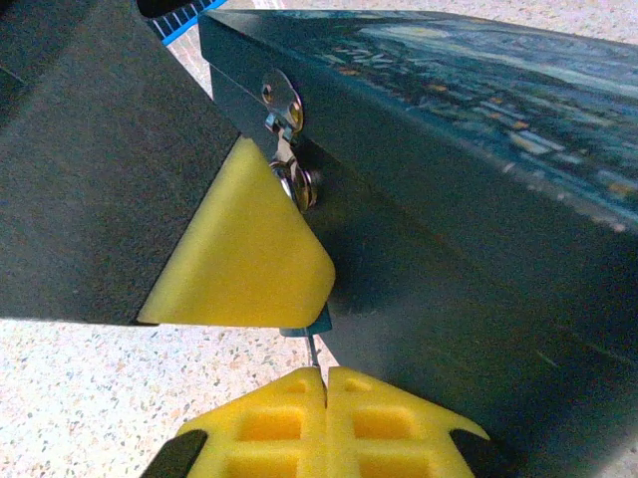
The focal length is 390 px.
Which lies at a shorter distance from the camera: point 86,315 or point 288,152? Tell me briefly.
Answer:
Point 86,315, by the look of it.
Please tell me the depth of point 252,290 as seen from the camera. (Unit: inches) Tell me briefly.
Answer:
Maybe 2.9 inches.
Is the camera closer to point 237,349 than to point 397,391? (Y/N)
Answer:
N
